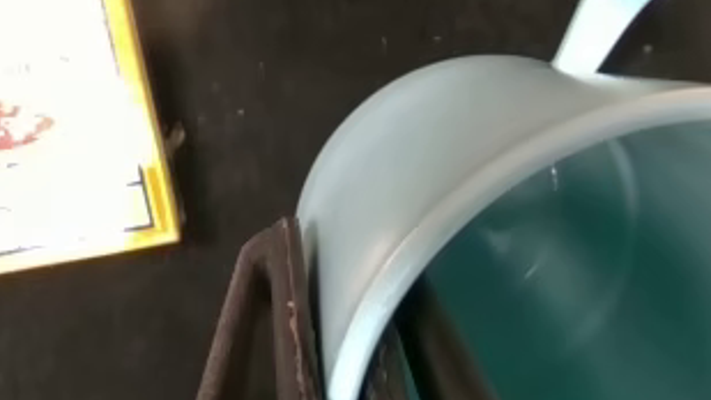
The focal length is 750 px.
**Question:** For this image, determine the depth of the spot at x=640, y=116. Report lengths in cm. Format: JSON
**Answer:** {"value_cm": 8}

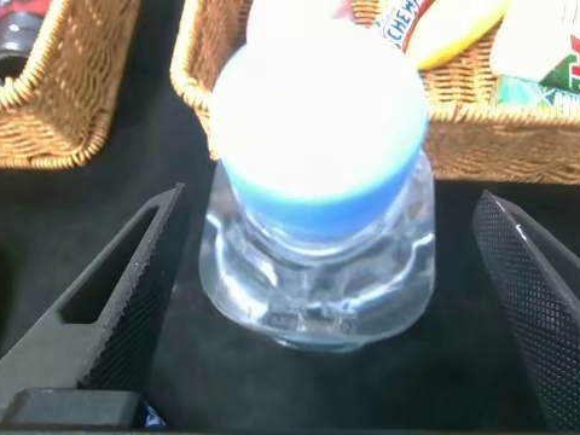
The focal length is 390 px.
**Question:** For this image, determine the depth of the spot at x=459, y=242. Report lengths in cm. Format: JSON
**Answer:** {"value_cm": 21}

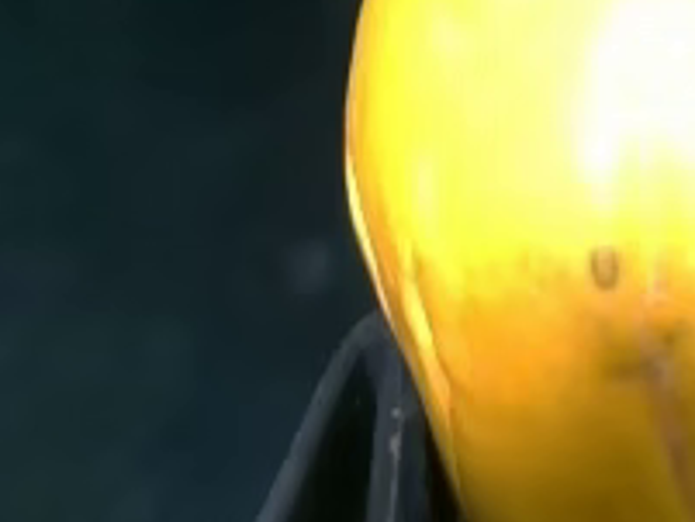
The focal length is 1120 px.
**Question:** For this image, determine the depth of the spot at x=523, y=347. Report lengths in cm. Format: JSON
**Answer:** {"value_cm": 8}

